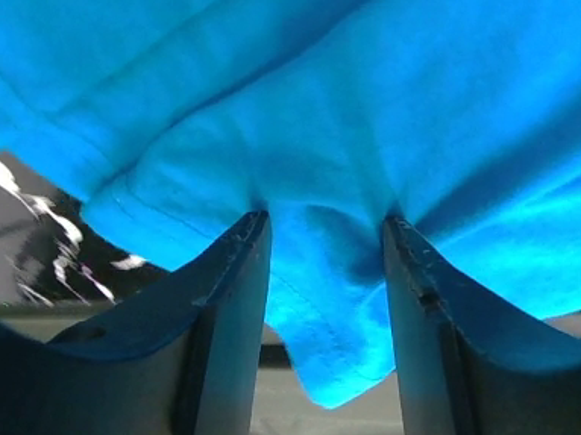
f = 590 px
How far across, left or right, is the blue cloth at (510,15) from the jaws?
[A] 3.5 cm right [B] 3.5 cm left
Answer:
[A] 3.5 cm right
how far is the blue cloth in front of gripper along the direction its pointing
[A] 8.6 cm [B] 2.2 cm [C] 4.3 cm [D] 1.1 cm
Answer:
[D] 1.1 cm
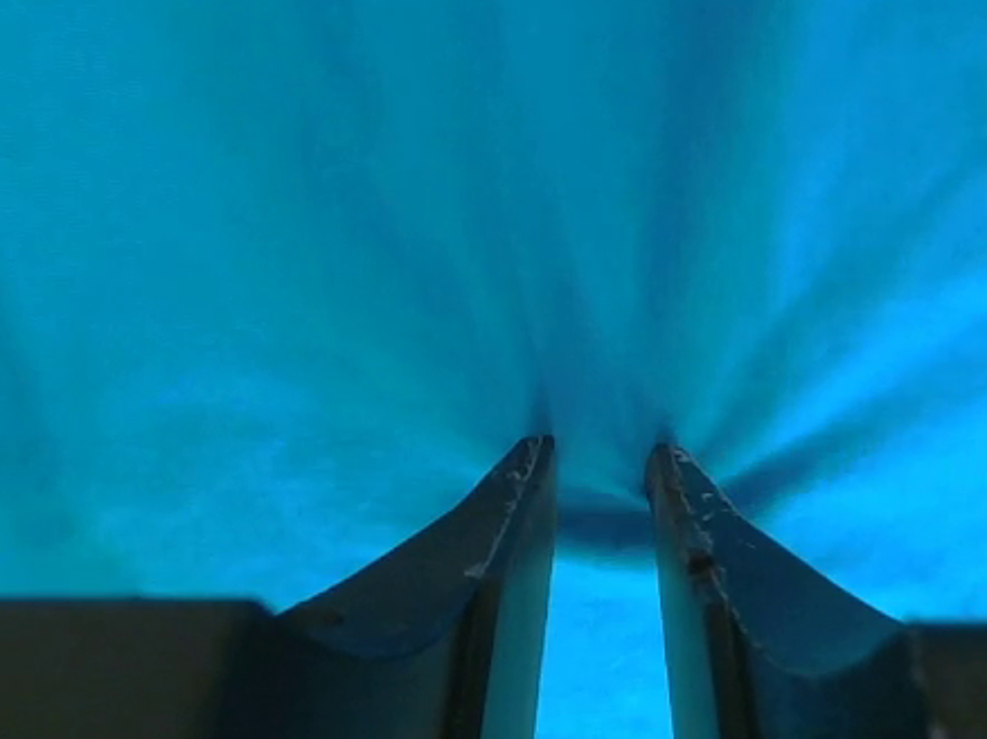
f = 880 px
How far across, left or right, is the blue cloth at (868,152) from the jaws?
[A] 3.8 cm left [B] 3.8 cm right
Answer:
[B] 3.8 cm right
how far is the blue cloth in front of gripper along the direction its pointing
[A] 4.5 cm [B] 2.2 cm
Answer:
[B] 2.2 cm
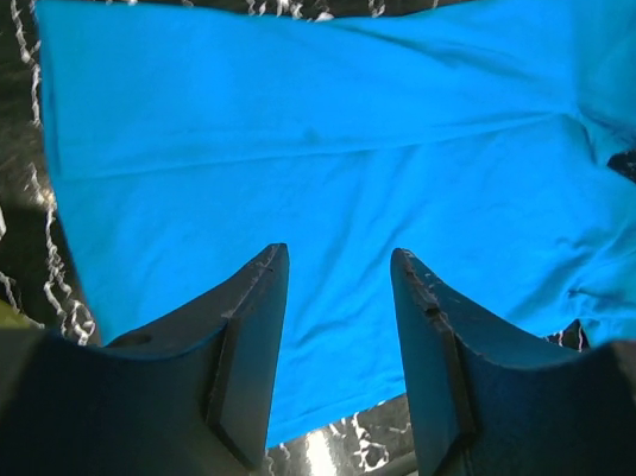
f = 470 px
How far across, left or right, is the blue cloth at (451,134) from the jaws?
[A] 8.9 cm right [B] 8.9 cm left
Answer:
[A] 8.9 cm right
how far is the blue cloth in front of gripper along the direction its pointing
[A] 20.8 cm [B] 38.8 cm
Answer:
[A] 20.8 cm
